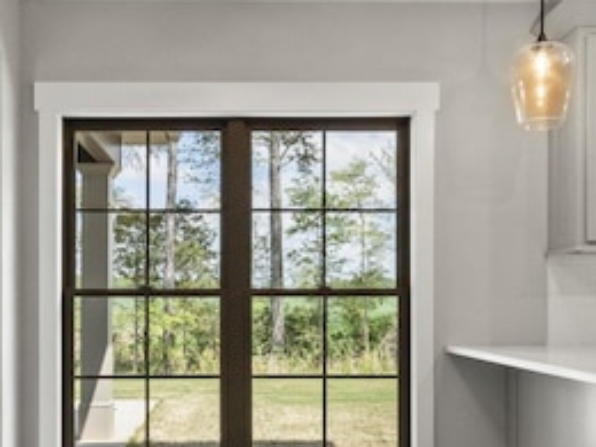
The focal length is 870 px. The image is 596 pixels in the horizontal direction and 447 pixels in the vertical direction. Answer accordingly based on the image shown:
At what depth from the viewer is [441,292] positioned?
4299mm

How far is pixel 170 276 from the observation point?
440 cm

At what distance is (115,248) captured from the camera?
14.5 feet

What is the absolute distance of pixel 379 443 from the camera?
14.2 feet

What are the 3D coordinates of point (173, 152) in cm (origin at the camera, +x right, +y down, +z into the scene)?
(-63, -35, 446)

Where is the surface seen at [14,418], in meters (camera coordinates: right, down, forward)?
(-1.37, 0.95, 4.13)

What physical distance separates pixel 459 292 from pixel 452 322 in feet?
0.50

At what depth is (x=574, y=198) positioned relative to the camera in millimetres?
4000

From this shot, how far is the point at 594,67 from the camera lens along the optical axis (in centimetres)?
400

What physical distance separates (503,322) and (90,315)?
209cm

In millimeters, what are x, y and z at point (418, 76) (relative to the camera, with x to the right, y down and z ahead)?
(599, -718, 4398)

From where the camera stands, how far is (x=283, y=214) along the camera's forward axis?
443cm

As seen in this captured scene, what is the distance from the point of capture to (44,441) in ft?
13.7

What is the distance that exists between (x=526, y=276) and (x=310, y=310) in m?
1.09

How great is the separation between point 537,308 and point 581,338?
10.1 inches

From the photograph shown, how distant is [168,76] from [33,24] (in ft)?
2.33

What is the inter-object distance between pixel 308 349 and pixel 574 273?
1.38 m

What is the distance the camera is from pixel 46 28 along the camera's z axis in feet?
14.5
